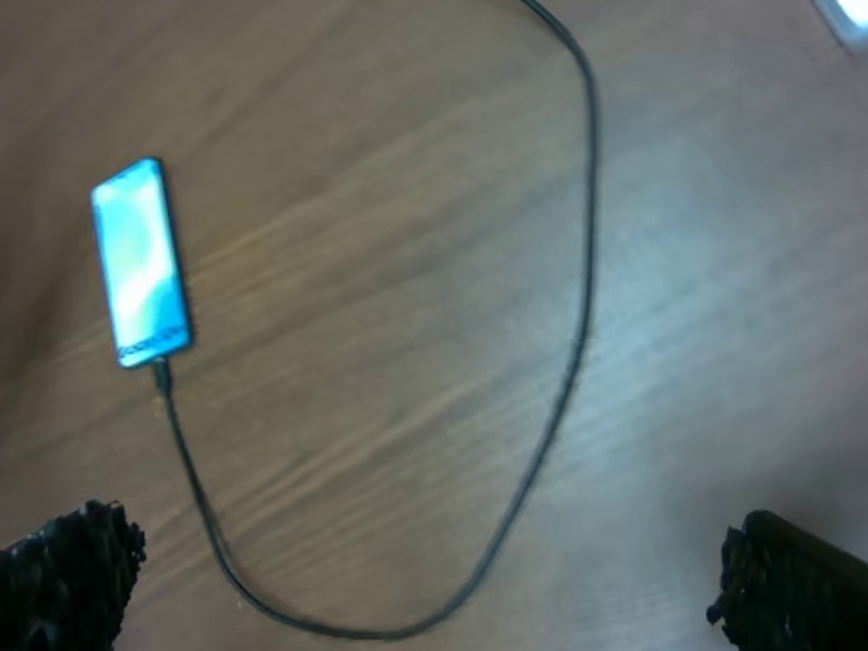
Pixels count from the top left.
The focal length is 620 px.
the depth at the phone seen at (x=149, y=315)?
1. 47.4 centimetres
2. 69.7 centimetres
1
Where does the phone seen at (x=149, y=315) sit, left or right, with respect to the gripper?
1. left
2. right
1
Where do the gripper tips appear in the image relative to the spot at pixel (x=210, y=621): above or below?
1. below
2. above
2
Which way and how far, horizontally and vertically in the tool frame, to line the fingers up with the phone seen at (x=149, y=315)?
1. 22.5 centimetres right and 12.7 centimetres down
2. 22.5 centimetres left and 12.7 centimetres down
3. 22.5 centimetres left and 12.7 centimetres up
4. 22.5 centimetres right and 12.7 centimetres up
2
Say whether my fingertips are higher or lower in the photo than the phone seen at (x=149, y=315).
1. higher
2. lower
2
